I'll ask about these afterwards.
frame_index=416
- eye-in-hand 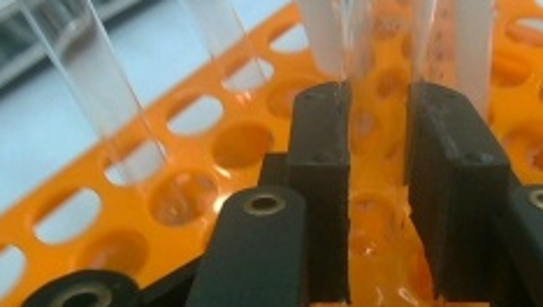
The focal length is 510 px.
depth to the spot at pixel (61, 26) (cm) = 12.0
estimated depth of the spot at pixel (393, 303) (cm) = 10.7
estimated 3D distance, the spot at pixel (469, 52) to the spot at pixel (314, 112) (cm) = 4.1
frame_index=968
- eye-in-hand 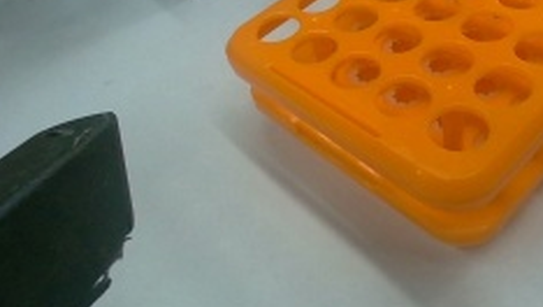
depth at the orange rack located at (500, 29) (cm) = 17.1
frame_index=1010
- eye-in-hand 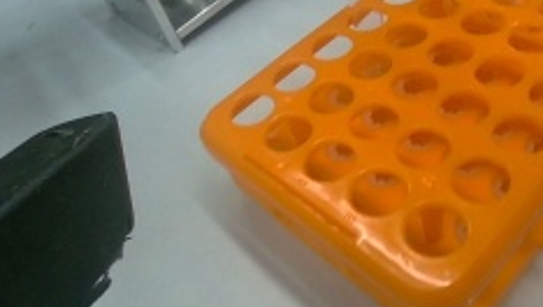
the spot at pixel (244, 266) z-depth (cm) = 21.4
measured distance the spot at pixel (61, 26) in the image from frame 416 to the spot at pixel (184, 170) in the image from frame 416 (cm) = 4.8
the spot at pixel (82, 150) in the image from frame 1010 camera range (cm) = 8.1
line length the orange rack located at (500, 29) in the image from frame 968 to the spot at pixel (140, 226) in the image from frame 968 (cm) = 16.3
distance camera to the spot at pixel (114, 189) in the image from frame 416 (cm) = 14.6
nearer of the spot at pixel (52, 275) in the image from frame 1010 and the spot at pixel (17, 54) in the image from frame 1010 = spot at pixel (52, 275) in the image from frame 1010
